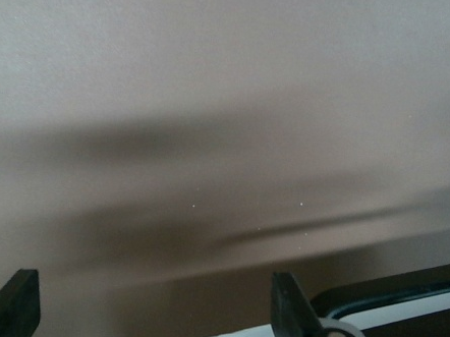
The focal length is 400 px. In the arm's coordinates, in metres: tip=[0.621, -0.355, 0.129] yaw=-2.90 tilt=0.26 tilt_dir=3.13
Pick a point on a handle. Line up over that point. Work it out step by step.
Handle: pixel (422, 294)
Going straight down, the gripper lands at: (121, 186)
Gap right in the picture: about 0.133 m
Gap up in the picture: about -0.028 m
Picture right, in the arm's axes = (cos(yaw), sin(yaw)) = (cos(-2.90), sin(-2.90)) = (-0.971, -0.239)
Picture up, in the arm's axes = (-sin(yaw), cos(yaw)) = (0.239, -0.971)
Move = gap right * picture right + gap up * picture up = 0.133 * (-0.971, -0.239) + (-0.028) * (0.239, -0.971) = (-0.136, -0.005) m
Goal = tip + move = (0.621, -0.355) + (-0.136, -0.005) = (0.485, -0.360) m
Length of the move = sqrt((-0.136)^2 + (-0.005)^2) = 0.136 m
Lined up already (within 0.02 m)? 0.136 >= 0.02, so no
